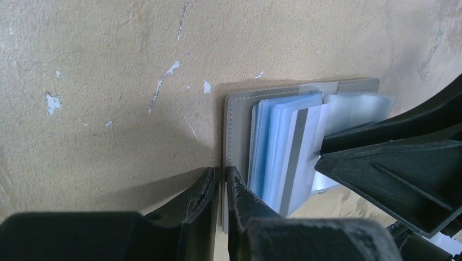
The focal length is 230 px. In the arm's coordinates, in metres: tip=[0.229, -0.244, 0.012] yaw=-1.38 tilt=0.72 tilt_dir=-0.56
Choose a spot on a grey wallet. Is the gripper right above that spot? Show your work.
Grey wallet: pixel (237, 124)
Spot straight below the gripper: (217, 168)
Error right in the picture ≈ 0.011 m
Error up in the picture ≈ 0.029 m
Picture right, in the arm's axes = (cos(yaw), sin(yaw)) = (cos(-1.38), sin(-1.38)) = (0.190, -0.982)
Picture up, in the arm's axes = (-sin(yaw), cos(yaw)) = (0.982, 0.190)
Move = error right · picture right + error up · picture up = 0.011 · (0.190, -0.982) + 0.029 · (0.982, 0.190) = (0.031, -0.005) m
Target = tip + move = (0.229, -0.244) + (0.031, -0.005) = (0.260, -0.249) m
Length of the move = √(0.031² + (-0.005)²) = 0.031 m
Lined up (within 0.02 m)? 0.031 ≥ 0.02, so no
